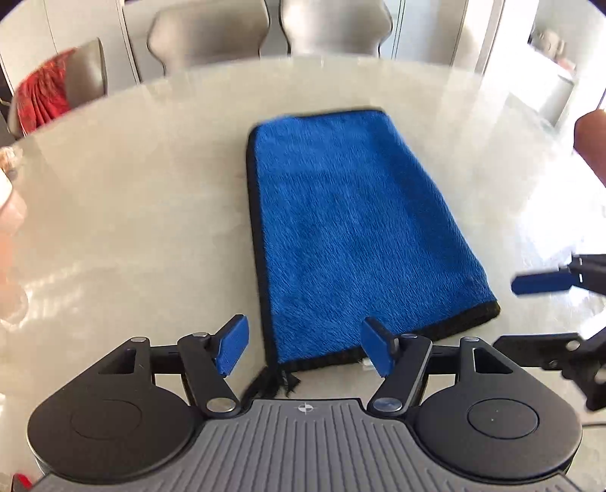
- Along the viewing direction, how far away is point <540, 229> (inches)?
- 10.0 in
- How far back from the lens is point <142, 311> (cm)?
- 19.6 cm
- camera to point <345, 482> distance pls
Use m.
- 0.039 m
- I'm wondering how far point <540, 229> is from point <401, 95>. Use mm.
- 309 mm
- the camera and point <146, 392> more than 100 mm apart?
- no
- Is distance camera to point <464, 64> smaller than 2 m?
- yes
